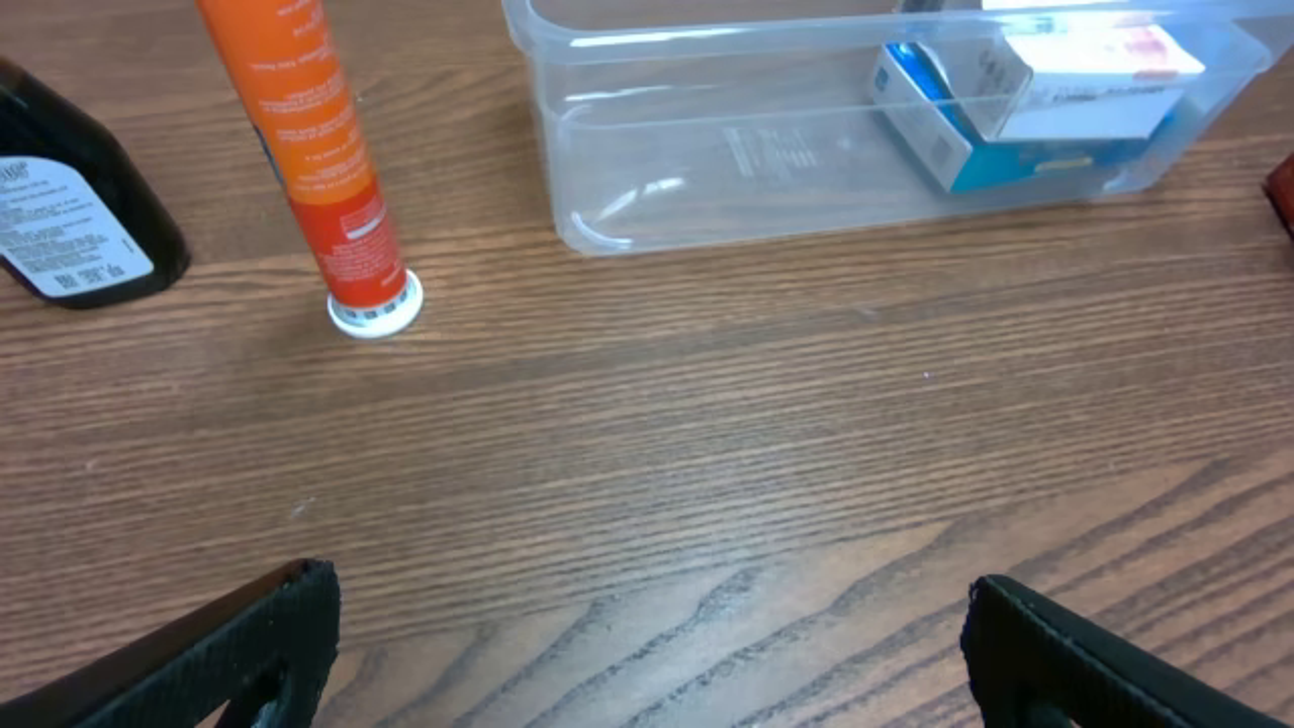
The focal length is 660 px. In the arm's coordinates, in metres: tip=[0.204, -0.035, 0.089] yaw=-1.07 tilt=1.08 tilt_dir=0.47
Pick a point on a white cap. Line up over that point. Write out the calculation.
White cap: at (377, 316)
Spot straight below the gripper: (620, 705)
Error right in the picture ≈ -0.092 m
Error up in the picture ≈ 0.124 m
Picture right, in the arm's axes = (cos(yaw), sin(yaw)) = (cos(-1.07), sin(-1.07)) = (0.480, -0.877)
Picture up, in the arm's axes = (-sin(yaw), cos(yaw)) = (0.877, 0.480)
Move = error right × picture right + error up × picture up = -0.092 × (0.480, -0.877) + 0.124 × (0.877, 0.480) = (0.065, 0.140) m
Target = tip + move = (0.204, -0.035) + (0.065, 0.140) = (0.269, 0.105) m
Length of the move = √(0.065² + 0.140²) = 0.154 m
Already lined up (within 0.02 m)? 0.154 ≥ 0.02, so no
